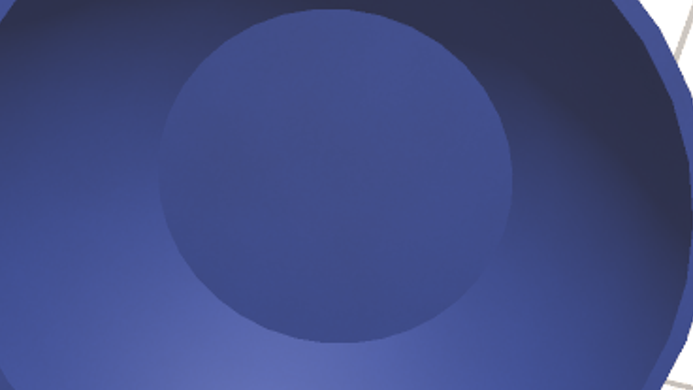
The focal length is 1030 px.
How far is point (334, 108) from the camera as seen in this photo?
0.187 meters

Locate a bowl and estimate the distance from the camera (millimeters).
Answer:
(322, 202), 193 millimeters

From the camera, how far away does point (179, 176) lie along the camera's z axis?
0.634 ft

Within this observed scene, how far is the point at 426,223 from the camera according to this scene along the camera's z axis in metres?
0.194

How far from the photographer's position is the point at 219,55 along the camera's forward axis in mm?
185

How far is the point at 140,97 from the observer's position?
18.5 centimetres

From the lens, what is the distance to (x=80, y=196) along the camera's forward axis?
187 millimetres
